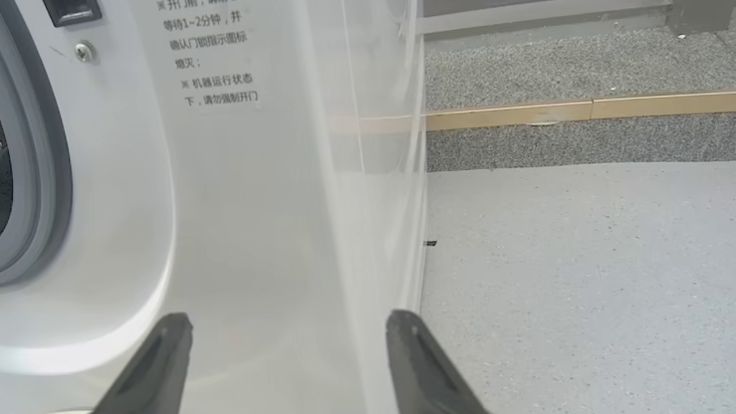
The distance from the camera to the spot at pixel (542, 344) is 61 centimeters.
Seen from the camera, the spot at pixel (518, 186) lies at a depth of 87 centimeters.
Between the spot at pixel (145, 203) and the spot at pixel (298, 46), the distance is 13 centimeters.
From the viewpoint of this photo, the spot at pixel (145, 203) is 24 centimeters away.
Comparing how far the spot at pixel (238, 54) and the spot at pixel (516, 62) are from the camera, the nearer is the spot at pixel (238, 54).
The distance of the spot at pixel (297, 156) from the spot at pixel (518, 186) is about 74 centimeters.
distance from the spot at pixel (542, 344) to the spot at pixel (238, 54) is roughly 55 centimeters
